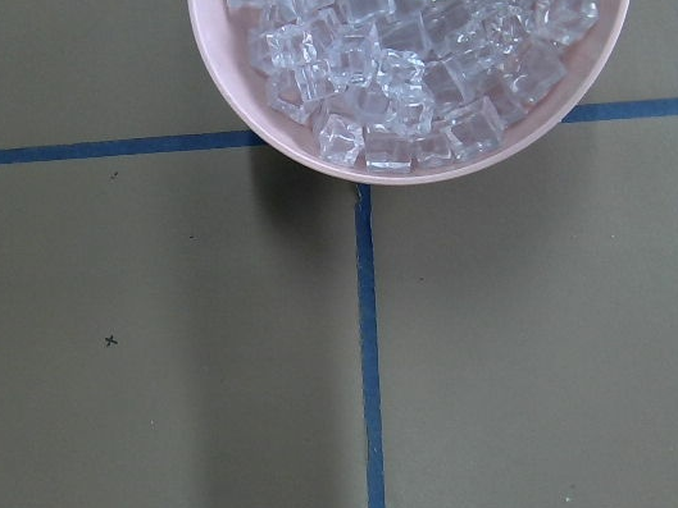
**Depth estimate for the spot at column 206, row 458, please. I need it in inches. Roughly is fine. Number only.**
15

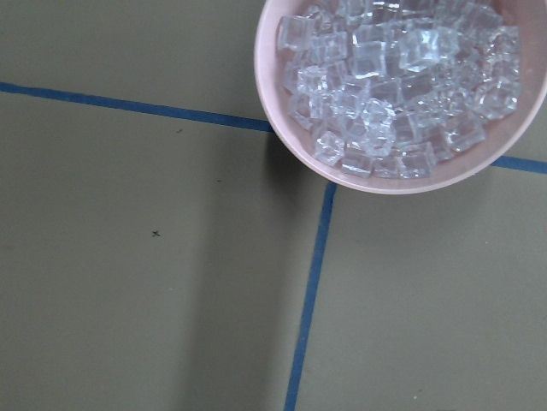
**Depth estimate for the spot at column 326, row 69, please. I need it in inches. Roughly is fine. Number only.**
13

